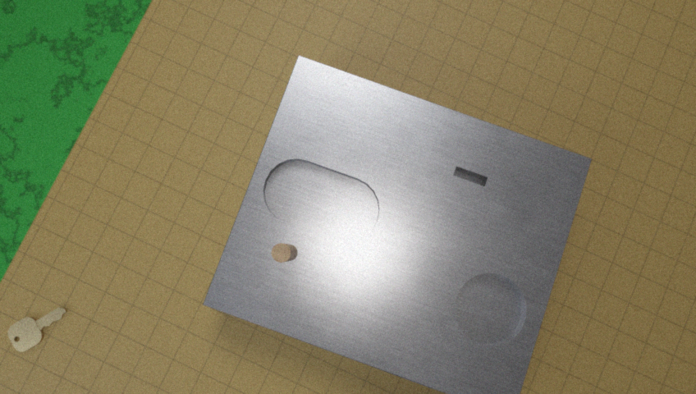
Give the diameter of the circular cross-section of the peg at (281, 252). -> 1 cm.
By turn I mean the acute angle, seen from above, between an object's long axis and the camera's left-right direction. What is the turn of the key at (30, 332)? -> 32 degrees.
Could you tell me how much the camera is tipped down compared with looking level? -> 84 degrees.
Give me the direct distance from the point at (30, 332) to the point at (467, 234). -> 32 cm.
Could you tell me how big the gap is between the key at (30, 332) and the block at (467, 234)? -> 11 cm.
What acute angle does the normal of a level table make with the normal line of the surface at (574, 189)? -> 0 degrees.
